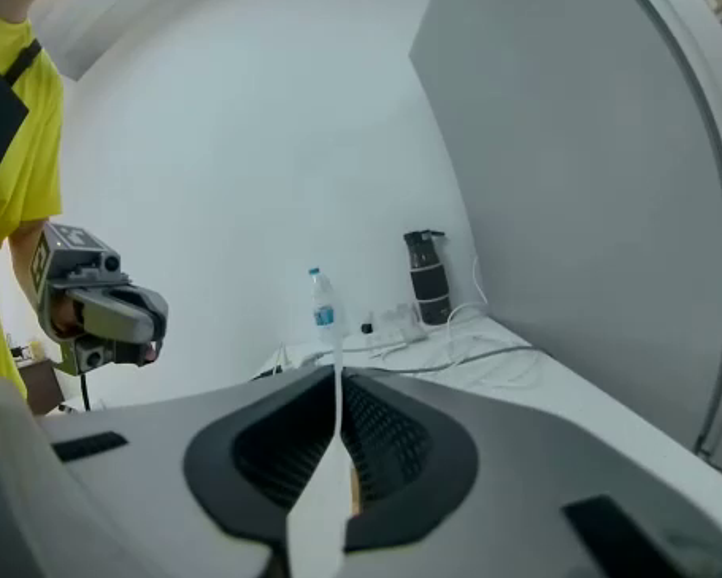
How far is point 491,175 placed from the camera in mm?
415

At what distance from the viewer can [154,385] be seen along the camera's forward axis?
0.82 metres

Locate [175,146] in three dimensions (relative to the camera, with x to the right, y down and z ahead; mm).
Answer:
(-706, -520, 657)

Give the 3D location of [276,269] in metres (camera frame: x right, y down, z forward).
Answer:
(-0.256, -0.057, 0.704)

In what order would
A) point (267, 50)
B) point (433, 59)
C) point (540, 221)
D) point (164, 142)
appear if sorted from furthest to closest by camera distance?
point (164, 142) → point (267, 50) → point (433, 59) → point (540, 221)

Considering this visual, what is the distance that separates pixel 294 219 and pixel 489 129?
0.55m

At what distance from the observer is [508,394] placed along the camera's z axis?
30.3 centimetres

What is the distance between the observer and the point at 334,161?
637mm

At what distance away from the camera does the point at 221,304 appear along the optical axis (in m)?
0.74

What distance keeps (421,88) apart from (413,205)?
38.4 centimetres

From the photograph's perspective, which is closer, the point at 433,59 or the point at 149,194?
the point at 433,59

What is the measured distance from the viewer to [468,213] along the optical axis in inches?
21.24

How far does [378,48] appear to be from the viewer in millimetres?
559

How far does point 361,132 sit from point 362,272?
41.7cm

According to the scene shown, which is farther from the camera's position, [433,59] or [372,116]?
[372,116]

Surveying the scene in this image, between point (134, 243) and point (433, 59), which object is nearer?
point (433, 59)

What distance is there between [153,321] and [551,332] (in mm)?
564

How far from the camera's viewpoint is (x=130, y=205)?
70.8cm

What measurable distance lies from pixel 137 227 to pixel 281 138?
2.330 ft

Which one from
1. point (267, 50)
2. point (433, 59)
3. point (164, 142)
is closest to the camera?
point (433, 59)

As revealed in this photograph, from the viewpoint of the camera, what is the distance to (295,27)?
1.810 ft

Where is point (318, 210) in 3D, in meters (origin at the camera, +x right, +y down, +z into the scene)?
(-0.124, -0.228, 0.665)

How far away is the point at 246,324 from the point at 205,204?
436mm
